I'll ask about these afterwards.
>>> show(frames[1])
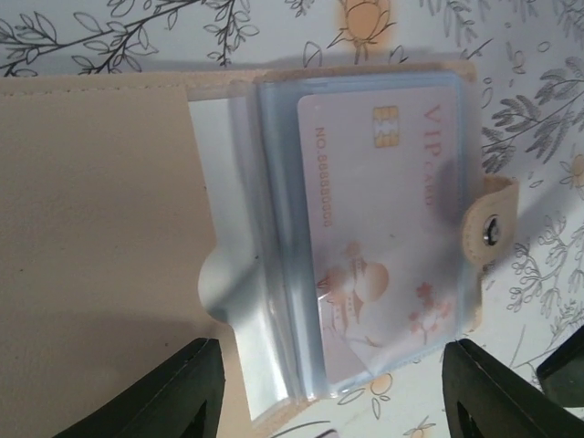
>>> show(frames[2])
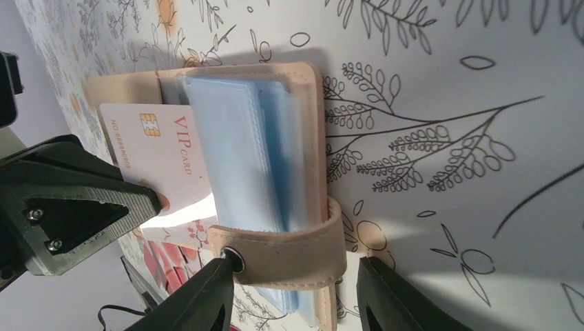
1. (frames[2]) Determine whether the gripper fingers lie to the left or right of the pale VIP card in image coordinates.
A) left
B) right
B
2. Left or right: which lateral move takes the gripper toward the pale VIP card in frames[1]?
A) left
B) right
B
